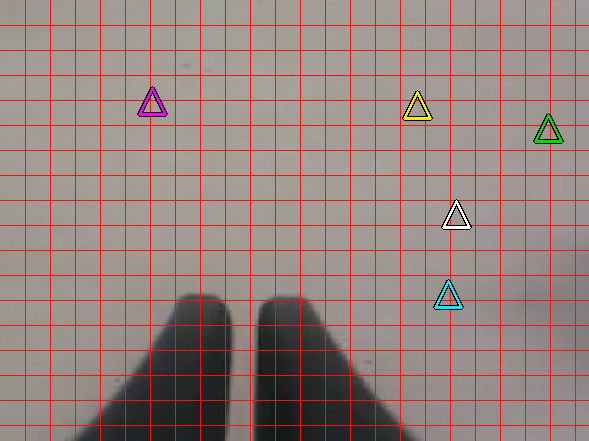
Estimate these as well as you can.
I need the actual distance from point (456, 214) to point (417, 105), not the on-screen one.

9.4 centimetres.

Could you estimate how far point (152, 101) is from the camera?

52.2 centimetres.

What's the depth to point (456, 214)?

45.9 centimetres.

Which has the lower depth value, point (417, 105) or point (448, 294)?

Point (448, 294).

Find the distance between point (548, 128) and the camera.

52.1 centimetres.

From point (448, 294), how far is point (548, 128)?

14.7 centimetres.

